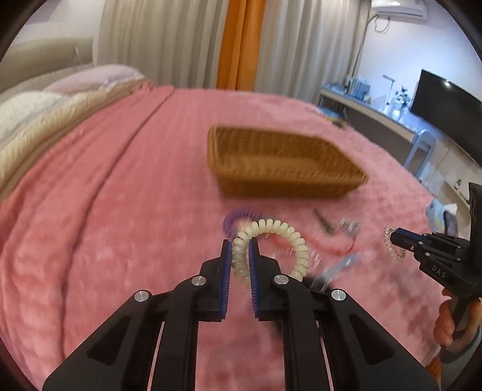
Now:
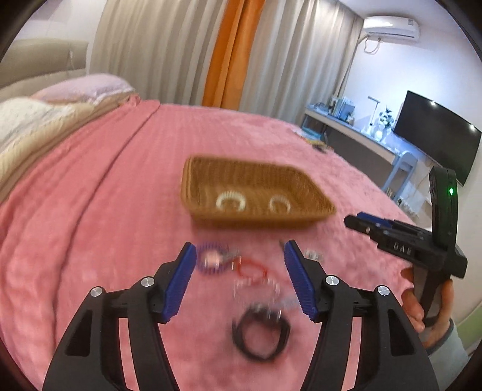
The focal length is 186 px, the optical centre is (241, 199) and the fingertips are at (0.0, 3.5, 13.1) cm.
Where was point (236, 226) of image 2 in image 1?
[266, 193]
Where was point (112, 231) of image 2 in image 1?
[131, 204]
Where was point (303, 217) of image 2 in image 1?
[337, 181]
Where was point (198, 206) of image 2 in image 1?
[227, 169]
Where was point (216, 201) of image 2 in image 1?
[244, 168]
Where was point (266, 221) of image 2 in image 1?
[298, 186]
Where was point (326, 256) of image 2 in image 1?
[361, 224]
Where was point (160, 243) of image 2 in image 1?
[185, 214]
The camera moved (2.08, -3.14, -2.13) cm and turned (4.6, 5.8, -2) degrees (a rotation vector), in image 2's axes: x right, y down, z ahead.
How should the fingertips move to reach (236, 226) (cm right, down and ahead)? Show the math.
Match in image 1: (266, 193)
Lens distortion: small
Corrected for the turn = (266, 193) rotated by (-4.6, -5.8, 2) degrees = (247, 208)
Disparity in y = 208 - 226 = -18 px
Pixels from centre = 208 - 199 = 9 px
Depth = (focal length × move down - pixels from centre × move ahead) / disparity = (186 × (-3.14) - 9 × (-2.13)) / (-18) = (-584.04 - (-19.17)) / (-18) = -564.87 / (-18) = 31.4 cm
Right of the camera = (x - centre x) × depth / focal length = (236 - 241) × 31.4 / 186 = -0.8 cm
Down from the camera = (y - centre y) × depth / focal length = (226 - 199) × 31.4 / 186 = 4.6 cm
Offset = (right, down, depth) - fingertips = (-0.8, 4.6, 31.4) - (0.0, 3.5, 13.1) = (-0.8, 1.1, 18.3) cm
If I closed now, would that point be between the fingertips? no
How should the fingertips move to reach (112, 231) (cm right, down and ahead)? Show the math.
Match in image 1: (131, 204)
Lens distortion: too large to triangulate
Estimated depth ≈ 24.5 cm
Right of the camera ≈ -20.7 cm
Down from the camera ≈ 5.2 cm
Offset = (right, down, depth) - fingertips = (-20.7, 5.2, 24.5) - (0.0, 3.5, 13.1) = (-20.7, 1.7, 11.4) cm
If I closed now, would that point be between the fingertips? no
